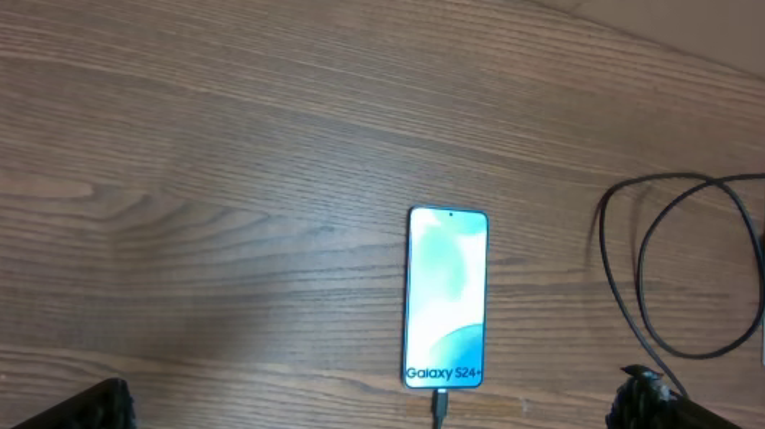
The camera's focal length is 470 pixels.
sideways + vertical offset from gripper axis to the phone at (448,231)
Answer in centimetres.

To center the phone at (448,231) on the tool axis, the gripper moves 7.8 centimetres to the right and 10.3 centimetres down.

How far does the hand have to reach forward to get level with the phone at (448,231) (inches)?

12.0 inches more.

